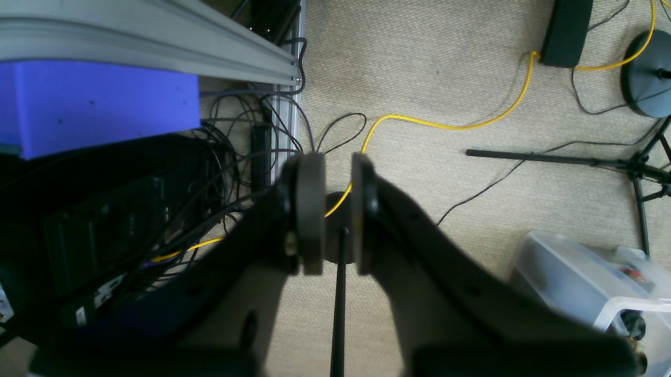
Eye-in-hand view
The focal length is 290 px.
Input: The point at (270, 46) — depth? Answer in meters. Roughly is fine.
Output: 0.44 meters
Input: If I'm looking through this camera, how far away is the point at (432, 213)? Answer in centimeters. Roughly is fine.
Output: 82 centimeters
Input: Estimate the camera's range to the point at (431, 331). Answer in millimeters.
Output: 65 millimeters
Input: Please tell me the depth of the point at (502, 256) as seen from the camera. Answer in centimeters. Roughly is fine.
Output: 85 centimeters
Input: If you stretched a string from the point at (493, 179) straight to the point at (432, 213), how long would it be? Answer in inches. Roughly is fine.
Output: 7 inches
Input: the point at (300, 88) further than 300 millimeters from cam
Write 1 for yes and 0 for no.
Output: 1
